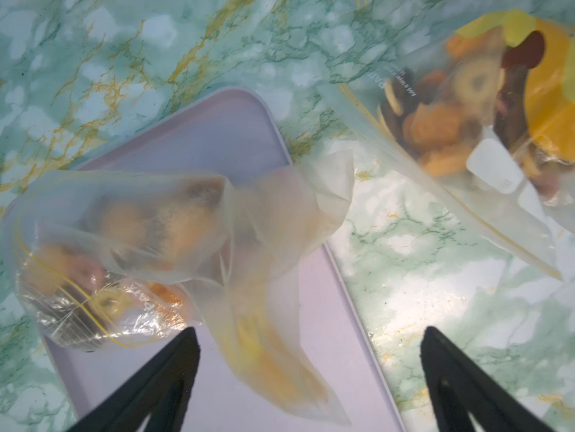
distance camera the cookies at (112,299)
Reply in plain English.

I'd estimate 0.185 m.

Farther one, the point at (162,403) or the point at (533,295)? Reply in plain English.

The point at (533,295) is more distant.

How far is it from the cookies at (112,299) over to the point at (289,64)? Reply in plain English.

0.219 m

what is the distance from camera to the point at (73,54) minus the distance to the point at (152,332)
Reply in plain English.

0.035 m farther.

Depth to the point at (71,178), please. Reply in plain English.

The depth is 0.236 m.

